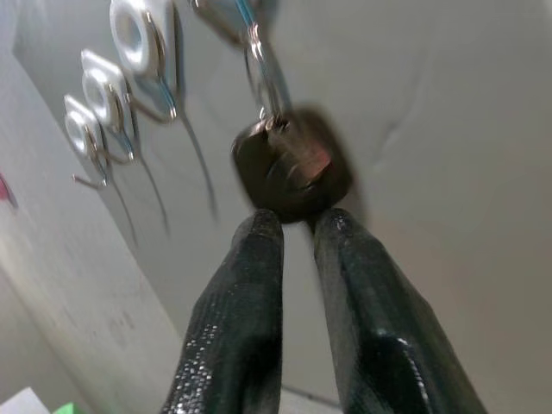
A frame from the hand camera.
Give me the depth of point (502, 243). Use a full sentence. Point (502, 243) has a depth from the camera of 81 mm.
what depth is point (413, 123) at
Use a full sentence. Point (413, 123) sits 84 mm from the camera.
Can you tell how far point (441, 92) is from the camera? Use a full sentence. Measured from the camera, point (441, 92) is 77 mm away.
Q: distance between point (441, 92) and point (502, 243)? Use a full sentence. The real-world distance between point (441, 92) and point (502, 243) is approximately 38 mm.
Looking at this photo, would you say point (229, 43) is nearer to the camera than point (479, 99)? No
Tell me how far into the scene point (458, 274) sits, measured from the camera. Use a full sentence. Point (458, 274) is at a depth of 91 mm.
